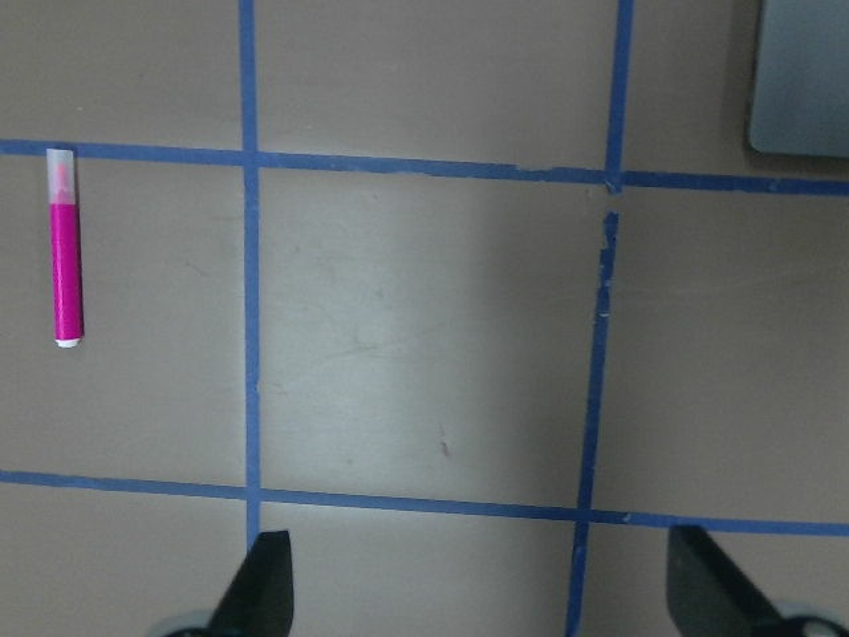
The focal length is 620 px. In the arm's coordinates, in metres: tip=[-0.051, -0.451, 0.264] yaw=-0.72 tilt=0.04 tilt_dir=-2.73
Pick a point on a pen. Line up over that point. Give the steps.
Pen: pixel (60, 159)
Spot straight below the gripper: (454, 346)
Offset right in the picture ≈ -0.259 m
Offset up in the picture ≈ 0.132 m
Picture right, in the arm's axes = (cos(yaw), sin(yaw)) = (cos(-0.72), sin(-0.72)) = (0.752, -0.659)
Picture up, in the arm's axes = (-sin(yaw), cos(yaw)) = (0.659, 0.752)
Move = offset right · picture right + offset up · picture up = -0.259 · (0.752, -0.659) + 0.132 · (0.659, 0.752) = (-0.108, 0.270) m
New position = tip + move = (-0.051, -0.451) + (-0.108, 0.270) = (-0.159, -0.181) m
Length of the move = √((-0.108)² + 0.270²) = 0.291 m
Lined up already (within 0.02 m)? 0.291 ≥ 0.02, so no
